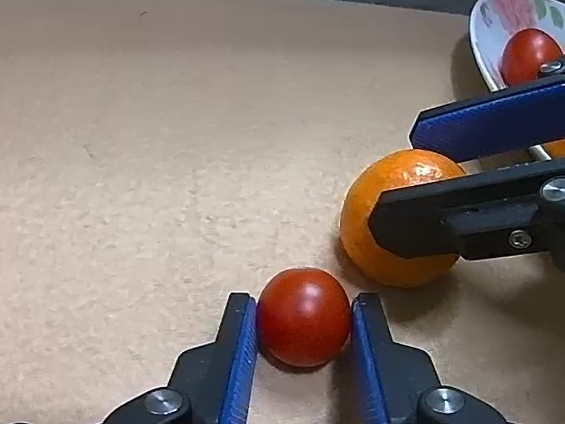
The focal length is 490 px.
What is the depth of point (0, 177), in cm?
13.1
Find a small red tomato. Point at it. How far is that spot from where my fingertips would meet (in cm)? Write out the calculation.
Where the fingertips would meet: pixel (303, 309), depth ≈ 13.1 cm
Small red tomato: pixel (302, 308), depth ≈ 11.3 cm
Ahead = object depth − fingertip depth = 11.3 − 13.1 = -1.8 cm
Right of the fingertips ≈ 0.0 cm
Down from the fingertips ≈ -0.5 cm
Straight-line distance = √(ahead² + right² + down²) = √((-1.8)² + 0.0² + (-0.5)²) = 1.9 cm
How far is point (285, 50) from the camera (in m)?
0.206
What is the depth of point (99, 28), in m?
0.185
